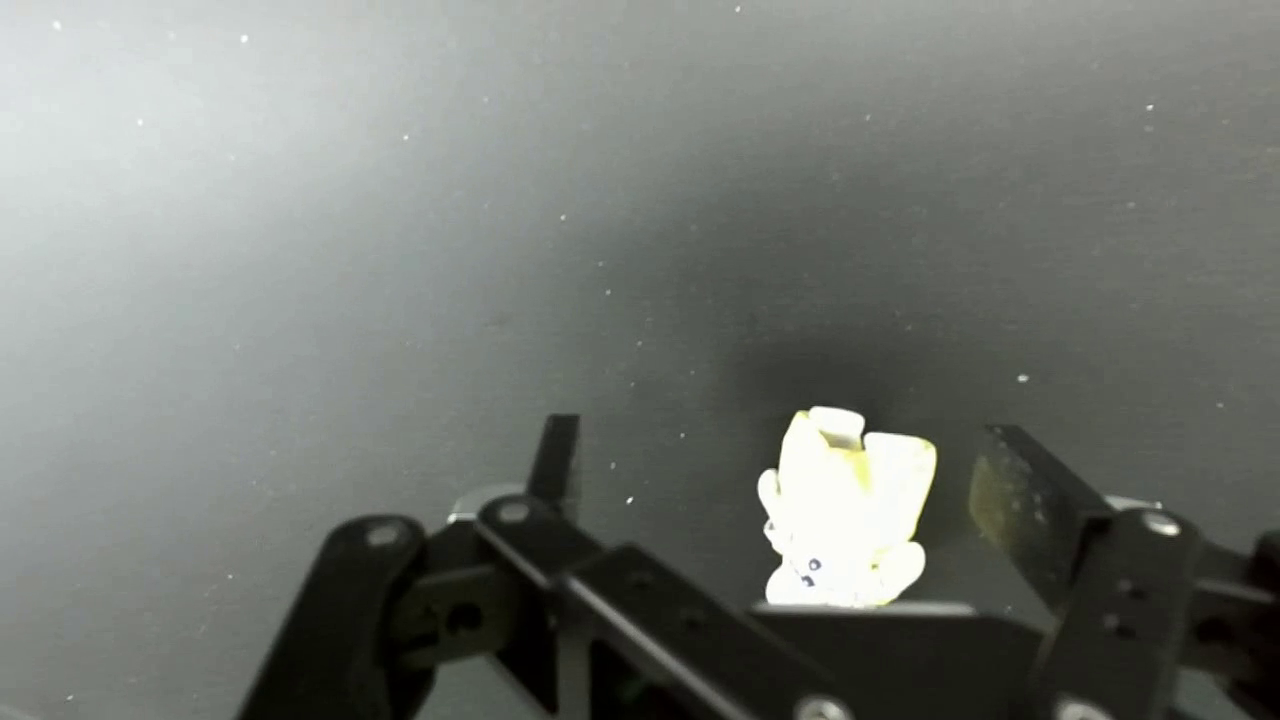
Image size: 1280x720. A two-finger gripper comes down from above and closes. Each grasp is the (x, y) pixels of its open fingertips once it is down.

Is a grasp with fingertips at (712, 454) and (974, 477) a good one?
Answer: Yes

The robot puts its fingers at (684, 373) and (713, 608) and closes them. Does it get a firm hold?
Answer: No

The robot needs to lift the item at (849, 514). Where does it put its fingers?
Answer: [[730, 493], [943, 509]]

